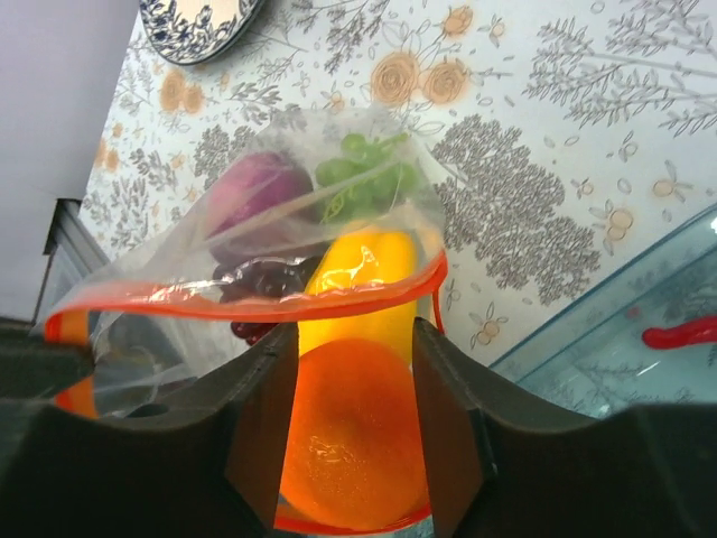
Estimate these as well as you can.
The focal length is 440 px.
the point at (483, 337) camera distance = 280 millimeters
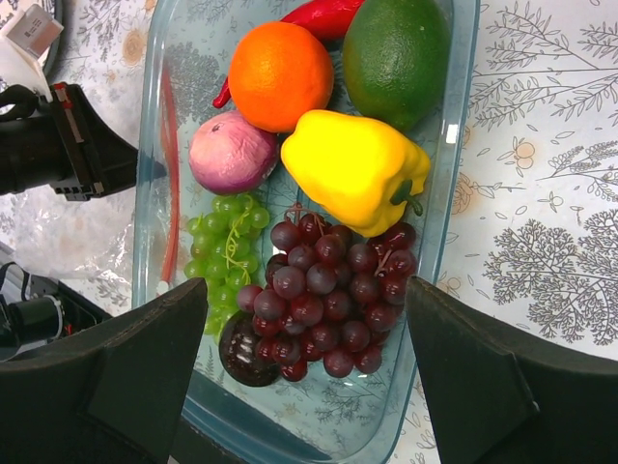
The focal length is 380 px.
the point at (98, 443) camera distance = 74 millimeters
